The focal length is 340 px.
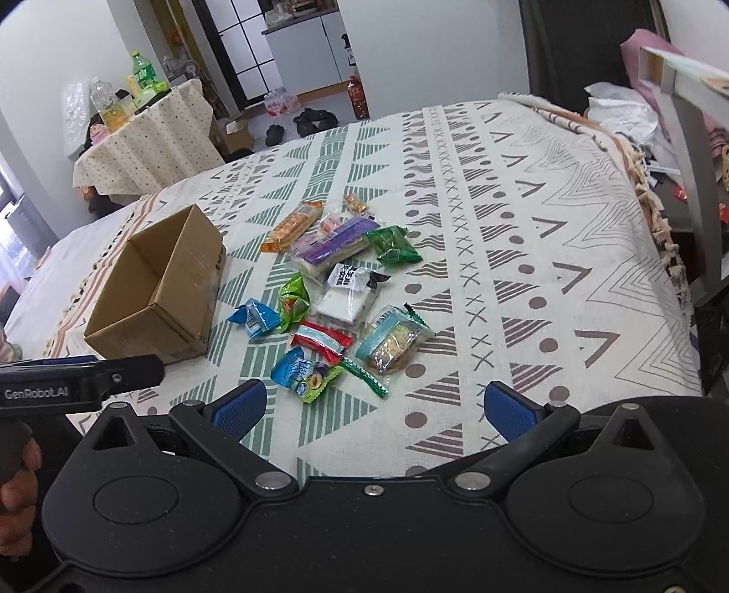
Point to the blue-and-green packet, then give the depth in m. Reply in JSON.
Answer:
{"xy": [305, 371], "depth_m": 0.296}

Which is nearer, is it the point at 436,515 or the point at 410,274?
the point at 436,515

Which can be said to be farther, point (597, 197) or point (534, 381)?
point (597, 197)

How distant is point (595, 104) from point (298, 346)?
670mm

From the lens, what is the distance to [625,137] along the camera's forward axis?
1.461 feet

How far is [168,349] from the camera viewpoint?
0.341 metres

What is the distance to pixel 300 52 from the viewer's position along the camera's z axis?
7.192 feet

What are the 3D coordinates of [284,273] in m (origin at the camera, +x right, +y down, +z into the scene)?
(-0.114, -0.034, 0.424)

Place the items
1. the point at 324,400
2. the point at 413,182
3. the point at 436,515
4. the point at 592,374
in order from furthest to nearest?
the point at 413,182 > the point at 324,400 > the point at 592,374 > the point at 436,515

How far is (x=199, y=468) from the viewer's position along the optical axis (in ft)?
0.179

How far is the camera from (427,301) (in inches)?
13.28

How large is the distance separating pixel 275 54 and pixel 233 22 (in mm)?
843

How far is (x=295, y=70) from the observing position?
2327mm

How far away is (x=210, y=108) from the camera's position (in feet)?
3.332

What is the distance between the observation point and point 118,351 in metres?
0.332

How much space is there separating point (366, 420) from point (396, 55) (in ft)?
5.424

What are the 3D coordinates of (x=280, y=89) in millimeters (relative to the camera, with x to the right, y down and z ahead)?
(-803, -1810, 2449)

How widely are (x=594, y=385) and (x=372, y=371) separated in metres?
0.197
